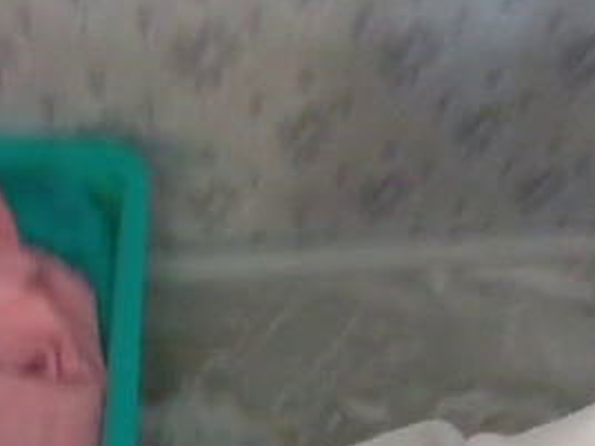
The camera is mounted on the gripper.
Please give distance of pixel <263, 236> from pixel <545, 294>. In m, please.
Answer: 0.205 meters
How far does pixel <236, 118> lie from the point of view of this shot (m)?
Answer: 0.542 meters
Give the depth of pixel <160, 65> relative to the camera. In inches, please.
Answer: 19.9 inches
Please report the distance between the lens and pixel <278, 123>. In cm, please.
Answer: 54.6 centimeters
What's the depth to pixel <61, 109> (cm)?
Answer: 52.6 centimeters
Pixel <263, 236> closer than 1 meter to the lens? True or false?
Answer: True
